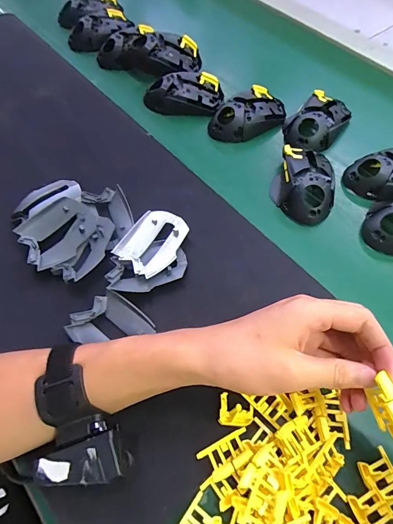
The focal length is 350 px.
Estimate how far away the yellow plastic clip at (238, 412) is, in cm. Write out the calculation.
Edges: (219, 410), (253, 410)
True size ~ 2.9 cm
Apparent size = 253 - 219 = 34 px
Distance = focal length * true size / apparent size = 350 * 2.9 / 34 = 29.9 cm
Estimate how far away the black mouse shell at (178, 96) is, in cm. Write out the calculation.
Edges: (143, 96), (224, 97)
True size ~ 11.8 cm
Apparent size = sqrt((224 - 143)**2 + (97 - 96)**2) = 81 px
Distance = focal length * true size / apparent size = 350 * 11.8 / 81 = 51.0 cm
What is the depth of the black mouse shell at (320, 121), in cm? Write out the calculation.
Edges: (337, 99), (296, 147)
True size ~ 8.9 cm
Apparent size = sqrt((337 - 296)**2 + (147 - 99)**2) = 63 px
Distance = focal length * true size / apparent size = 350 * 8.9 / 63 = 49.4 cm
